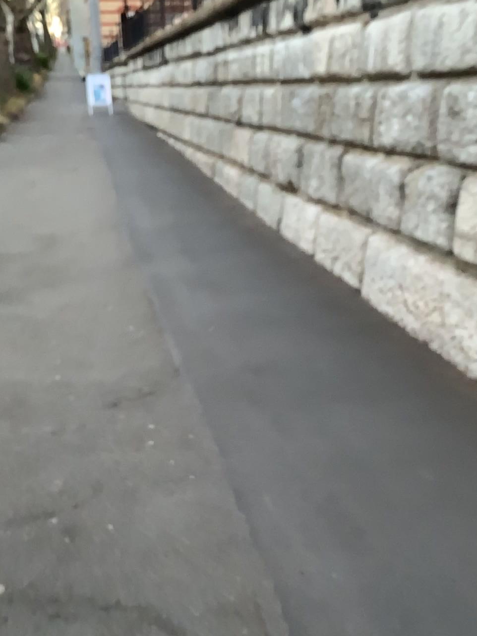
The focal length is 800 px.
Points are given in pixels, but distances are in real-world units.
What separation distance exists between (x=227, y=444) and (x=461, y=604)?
3.89 feet

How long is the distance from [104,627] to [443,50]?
3.37 m

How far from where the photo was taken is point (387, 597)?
2.27 meters

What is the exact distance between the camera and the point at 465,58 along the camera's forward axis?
398 cm

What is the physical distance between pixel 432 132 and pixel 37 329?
250 centimetres

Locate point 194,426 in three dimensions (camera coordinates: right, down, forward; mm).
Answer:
(-183, 447, 3336)

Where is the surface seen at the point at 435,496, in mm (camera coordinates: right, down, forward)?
(675, 611, 2762)

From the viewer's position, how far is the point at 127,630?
2.18m

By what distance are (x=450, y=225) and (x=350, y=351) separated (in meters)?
0.84

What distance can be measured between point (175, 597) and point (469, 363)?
6.89 ft

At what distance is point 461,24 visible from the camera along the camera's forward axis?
13.2 feet

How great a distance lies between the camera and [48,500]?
281 centimetres

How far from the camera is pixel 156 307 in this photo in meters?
4.93

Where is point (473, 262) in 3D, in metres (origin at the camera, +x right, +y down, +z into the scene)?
(1.15, -0.27, 3.92)

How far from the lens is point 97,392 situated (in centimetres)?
371

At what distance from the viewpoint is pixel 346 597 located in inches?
89.6

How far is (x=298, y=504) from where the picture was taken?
2.74m

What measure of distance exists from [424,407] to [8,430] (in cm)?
177
